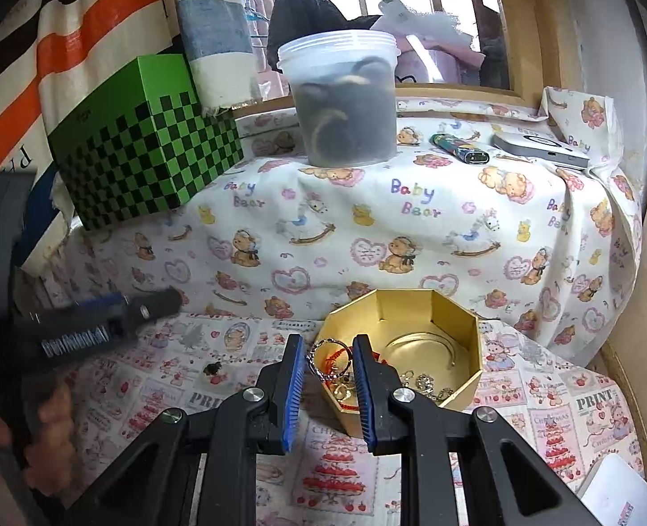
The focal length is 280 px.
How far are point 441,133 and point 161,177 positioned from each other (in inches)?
10.32

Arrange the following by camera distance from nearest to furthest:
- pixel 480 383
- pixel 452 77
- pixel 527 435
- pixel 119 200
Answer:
pixel 527 435 < pixel 480 383 < pixel 119 200 < pixel 452 77

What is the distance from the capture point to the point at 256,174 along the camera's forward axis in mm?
217

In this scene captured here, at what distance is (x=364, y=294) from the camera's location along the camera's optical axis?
233 millimetres

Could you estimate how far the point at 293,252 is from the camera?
23.2 cm

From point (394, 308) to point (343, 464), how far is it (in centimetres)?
14.2

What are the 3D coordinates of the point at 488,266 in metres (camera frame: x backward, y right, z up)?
(-0.199, 0.138, -0.002)

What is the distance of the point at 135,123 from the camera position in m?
0.155

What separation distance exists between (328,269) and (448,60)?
0.333 m

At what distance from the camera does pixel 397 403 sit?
0.071 m

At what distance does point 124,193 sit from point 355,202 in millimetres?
205

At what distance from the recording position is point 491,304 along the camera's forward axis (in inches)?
8.84

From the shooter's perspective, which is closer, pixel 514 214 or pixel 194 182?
pixel 514 214

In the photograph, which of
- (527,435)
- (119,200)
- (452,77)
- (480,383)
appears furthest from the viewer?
(452,77)

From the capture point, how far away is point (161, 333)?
10.93 inches

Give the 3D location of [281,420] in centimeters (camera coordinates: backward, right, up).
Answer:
(-6.8, -1.2, -4.5)

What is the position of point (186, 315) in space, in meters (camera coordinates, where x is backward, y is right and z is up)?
(-0.302, -0.168, -0.063)

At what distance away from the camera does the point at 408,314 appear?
240 mm

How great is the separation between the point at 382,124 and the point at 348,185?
0.187 feet

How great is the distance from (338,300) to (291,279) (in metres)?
0.047

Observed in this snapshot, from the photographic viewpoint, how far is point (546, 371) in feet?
0.585

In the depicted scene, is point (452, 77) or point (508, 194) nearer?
point (508, 194)

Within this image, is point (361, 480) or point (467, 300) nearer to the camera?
point (361, 480)
